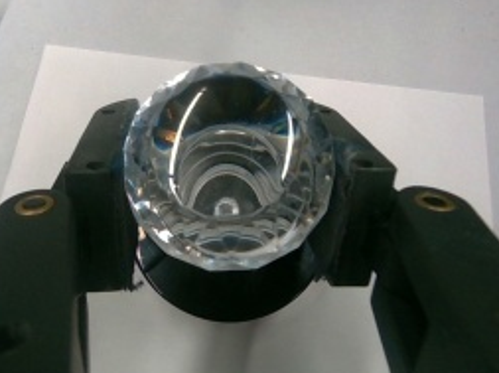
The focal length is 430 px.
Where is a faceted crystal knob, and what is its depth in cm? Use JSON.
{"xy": [229, 154], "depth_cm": 10.1}
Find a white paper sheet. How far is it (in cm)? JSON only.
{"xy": [302, 356], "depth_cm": 11.5}
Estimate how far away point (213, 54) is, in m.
0.146
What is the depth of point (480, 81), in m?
0.139
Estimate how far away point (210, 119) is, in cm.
10.2
